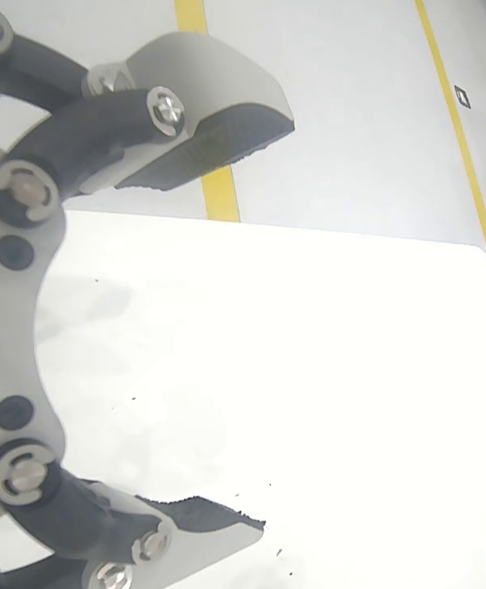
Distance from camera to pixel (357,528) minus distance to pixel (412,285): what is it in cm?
-9.8
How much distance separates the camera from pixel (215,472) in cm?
22.3
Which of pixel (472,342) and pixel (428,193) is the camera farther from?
pixel (428,193)
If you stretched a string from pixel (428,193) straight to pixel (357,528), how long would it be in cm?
177.9
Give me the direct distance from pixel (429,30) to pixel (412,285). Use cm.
260.5
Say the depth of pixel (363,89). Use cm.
171.6
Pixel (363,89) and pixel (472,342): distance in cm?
165.9
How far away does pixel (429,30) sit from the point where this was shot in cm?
225.3
